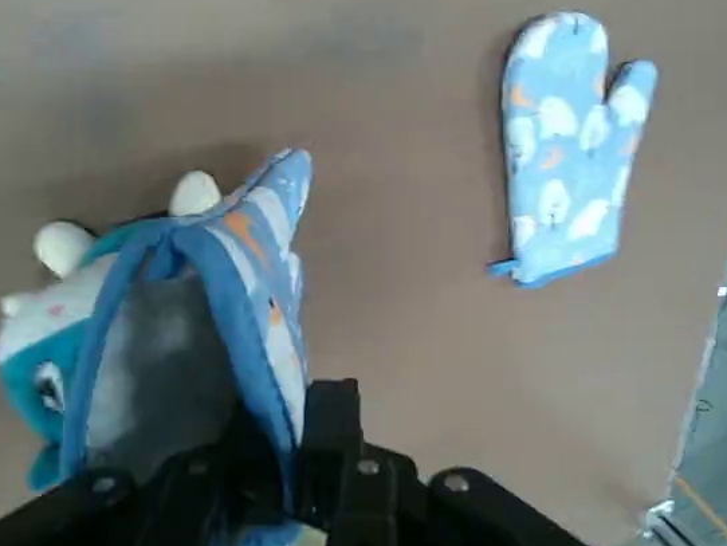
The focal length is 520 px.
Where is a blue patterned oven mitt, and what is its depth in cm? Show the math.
Position in the image: (570, 141)
Edges: (532, 286), (594, 19)
Size in pixels = √((594 − 532)² + (286 − 19)²) = 274 px
Real size ≈ 25.9 cm
Depth = focal length × real size ÷ size in pixels = 520 × 25.9 ÷ 274 = 49.2 cm
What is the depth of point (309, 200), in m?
0.440
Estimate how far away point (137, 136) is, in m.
0.376
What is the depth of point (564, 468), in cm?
72.7
